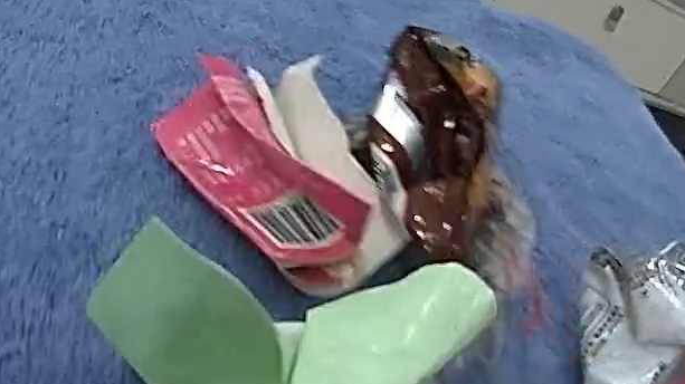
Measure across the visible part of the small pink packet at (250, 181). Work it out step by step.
True span ≈ 2.6 cm
Edges: (220, 213), (285, 147)
Apparent span = sqrt((285 - 220)^2 + (213 - 147)^2) = 93 px
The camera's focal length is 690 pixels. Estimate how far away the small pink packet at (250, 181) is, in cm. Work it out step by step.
Distance = focal length * true span / apparent span = 690 * 2.6 / 93 = 19.3 cm
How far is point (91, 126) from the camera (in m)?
0.21
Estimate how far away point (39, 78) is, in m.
0.21
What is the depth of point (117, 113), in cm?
21.5
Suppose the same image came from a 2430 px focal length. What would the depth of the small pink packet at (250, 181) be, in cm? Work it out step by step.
Distance = focal length * true span / apparent span = 2430 * 2.6 / 93 = 67.9 cm
